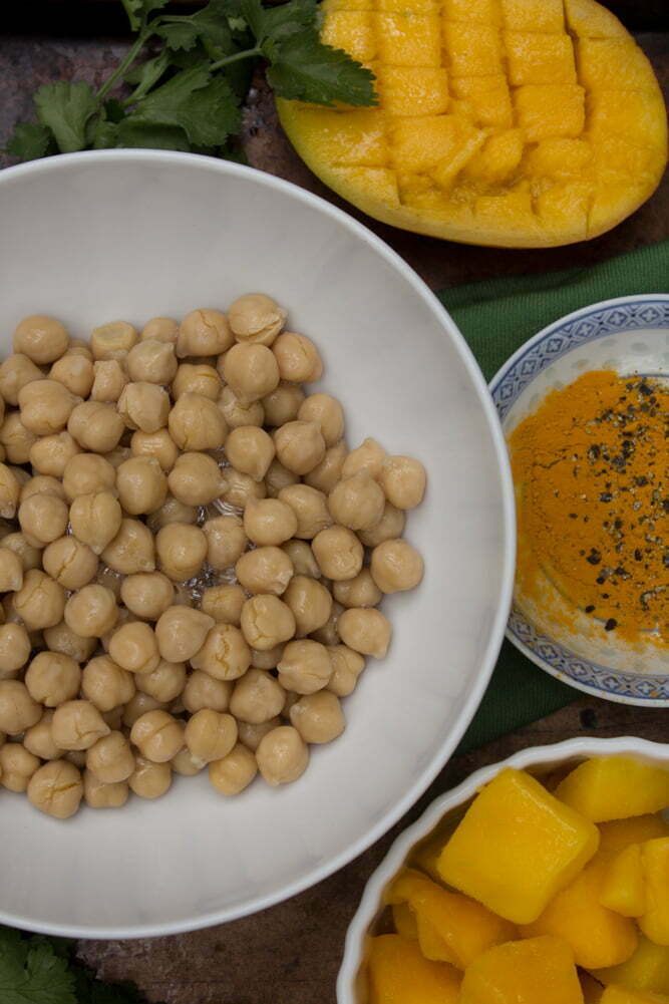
Query: How wide is the yellow mango piece at 517,847, so I know how far to open the claw? Roughly is fine.
Result: around 3cm
Query: will need to grip the chickpea at 95,520, how wide is it
Roughly is fine.
Result: around 1cm
Query: Say the depth of the chickpea at 95,520. Roughly is fine.
Result: around 34cm
Query: Guess how far the cilantro leaf at 317,72 is from the lens. Roughly is fine.
Result: around 38cm
